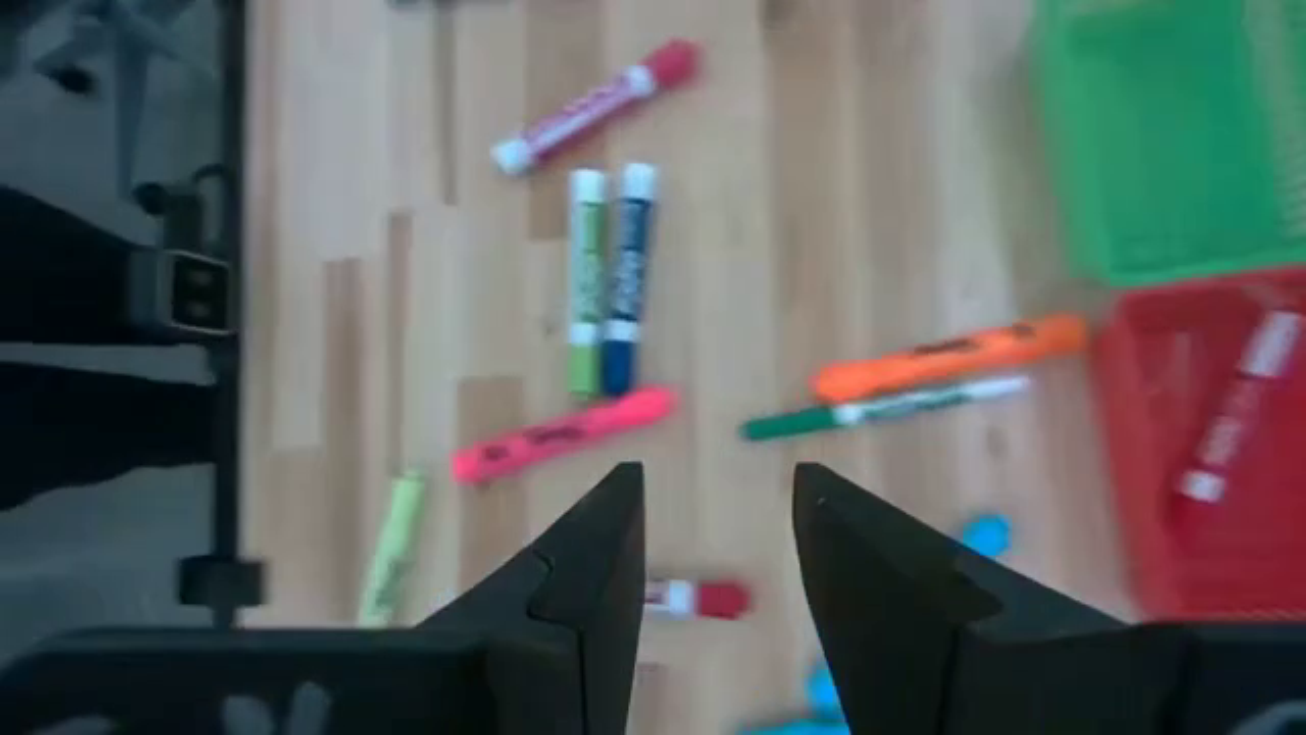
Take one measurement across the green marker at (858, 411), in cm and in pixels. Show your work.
Actual size ≈ 13.6 cm
Edge pixels: (741, 432), (1027, 383)
Size in pixels = √((1027 - 741)² + (432 - 383)²) = 290 px
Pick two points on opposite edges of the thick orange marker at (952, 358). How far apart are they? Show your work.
Actual size ≈ 12.4 cm
Edge pixels: (814, 389), (1085, 329)
Size in pixels = √((1085 - 814)² + (389 - 329)²) = 278 px
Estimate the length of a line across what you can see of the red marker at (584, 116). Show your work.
Actual size ≈ 12.0 cm
Edge pixels: (502, 166), (696, 50)
Size in pixels = √((696 - 502)² + (166 - 50)²) = 226 px
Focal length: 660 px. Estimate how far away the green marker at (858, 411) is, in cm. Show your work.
Depth = focal length × actual size / size in pixels = 660 × 13.6 / 290 = 31.0 cm
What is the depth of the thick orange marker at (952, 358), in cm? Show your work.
Depth = focal length × actual size / size in pixels = 660 × 12.4 / 278 = 29.4 cm
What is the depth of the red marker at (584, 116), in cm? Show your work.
Depth = focal length × actual size / size in pixels = 660 × 12.0 / 226 = 35.0 cm
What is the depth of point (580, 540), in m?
0.076
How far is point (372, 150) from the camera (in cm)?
39.0
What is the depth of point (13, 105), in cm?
131.5
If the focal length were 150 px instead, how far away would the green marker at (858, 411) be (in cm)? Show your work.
Depth = focal length × actual size / size in pixels = 150 × 13.6 / 290 = 7.0 cm
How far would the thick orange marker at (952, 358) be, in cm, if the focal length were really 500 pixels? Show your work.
Depth = focal length × actual size / size in pixels = 500 × 12.4 / 278 = 22.3 cm
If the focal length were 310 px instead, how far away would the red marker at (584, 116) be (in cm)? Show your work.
Depth = focal length × actual size / size in pixels = 310 × 12.0 / 226 = 16.5 cm
